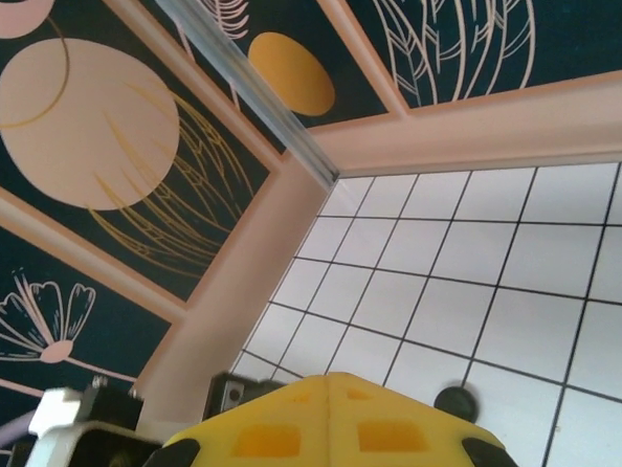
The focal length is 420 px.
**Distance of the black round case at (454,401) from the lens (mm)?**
about 448 millimeters

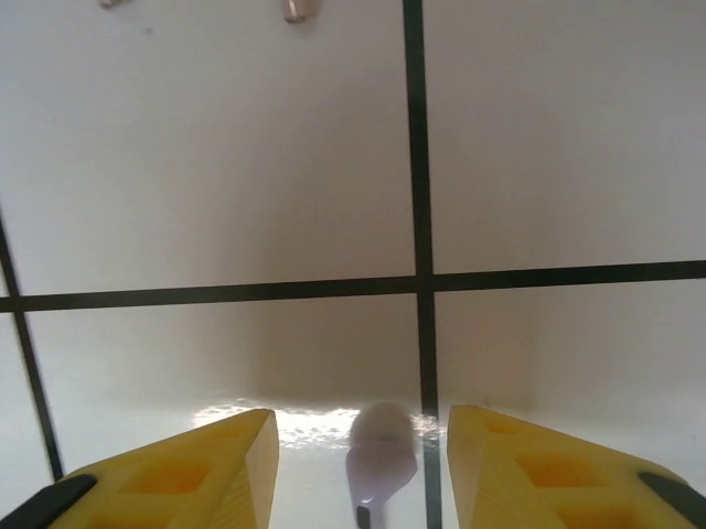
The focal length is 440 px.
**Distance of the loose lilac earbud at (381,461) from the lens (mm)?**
about 106 millimeters

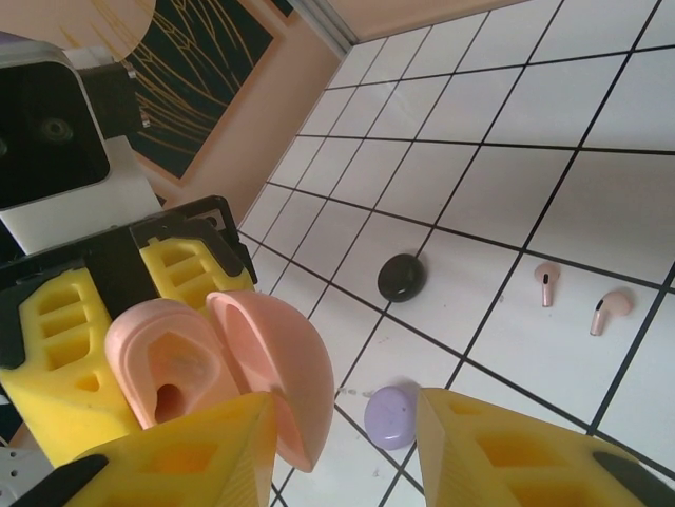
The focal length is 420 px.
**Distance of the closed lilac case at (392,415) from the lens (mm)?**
about 328 millimeters

